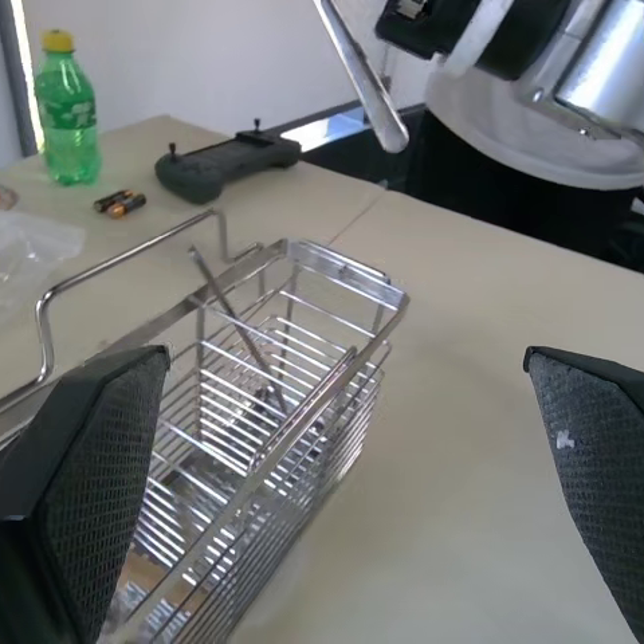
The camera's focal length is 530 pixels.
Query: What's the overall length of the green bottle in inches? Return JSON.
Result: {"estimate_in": 6.3}
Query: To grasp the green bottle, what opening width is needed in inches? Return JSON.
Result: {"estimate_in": 2.3}
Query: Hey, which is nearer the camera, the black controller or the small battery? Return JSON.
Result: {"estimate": "small battery"}
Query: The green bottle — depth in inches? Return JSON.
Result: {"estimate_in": 22.6}
